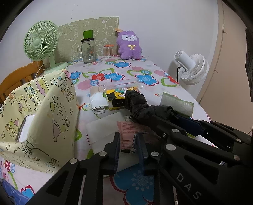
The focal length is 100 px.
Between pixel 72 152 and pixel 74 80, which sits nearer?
pixel 72 152

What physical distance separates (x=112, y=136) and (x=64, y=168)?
92 mm

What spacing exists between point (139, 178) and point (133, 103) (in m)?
0.12

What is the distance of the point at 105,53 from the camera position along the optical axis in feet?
1.64

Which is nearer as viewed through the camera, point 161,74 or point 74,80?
point 74,80

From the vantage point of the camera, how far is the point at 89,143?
5.89 inches

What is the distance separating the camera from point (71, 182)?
41 mm

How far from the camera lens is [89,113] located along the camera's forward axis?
198 millimetres

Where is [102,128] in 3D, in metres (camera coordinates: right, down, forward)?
(-0.039, 0.029, 0.150)

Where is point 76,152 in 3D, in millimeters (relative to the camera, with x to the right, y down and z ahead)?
(-86, 71, 135)

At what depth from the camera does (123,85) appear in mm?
244

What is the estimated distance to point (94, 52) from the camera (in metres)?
0.43

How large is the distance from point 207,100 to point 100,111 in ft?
4.17

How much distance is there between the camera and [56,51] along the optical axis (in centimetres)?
43.5

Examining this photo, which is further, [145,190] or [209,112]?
[209,112]

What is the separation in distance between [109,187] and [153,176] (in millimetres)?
64

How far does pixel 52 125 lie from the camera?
0.270 ft

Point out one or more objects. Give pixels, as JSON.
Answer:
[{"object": "grey cord", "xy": [134, 142]}]
